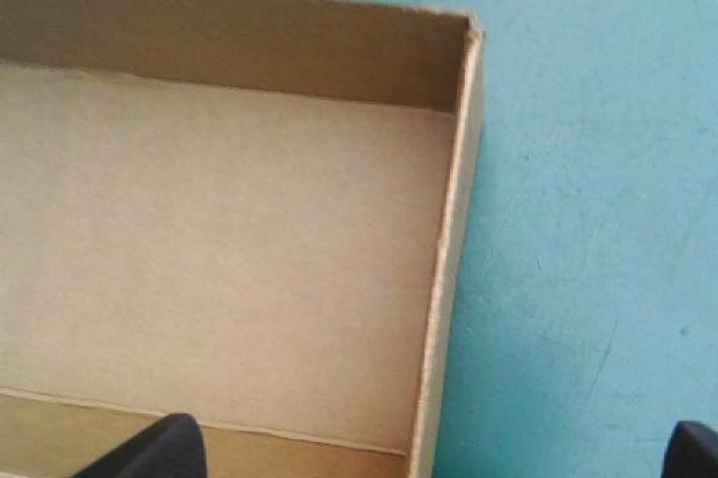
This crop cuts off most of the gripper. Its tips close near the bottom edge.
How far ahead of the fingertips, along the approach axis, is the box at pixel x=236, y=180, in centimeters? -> 23.9 centimeters ahead.
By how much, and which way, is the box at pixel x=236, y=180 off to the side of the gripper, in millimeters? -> Close to 101 millimeters left.
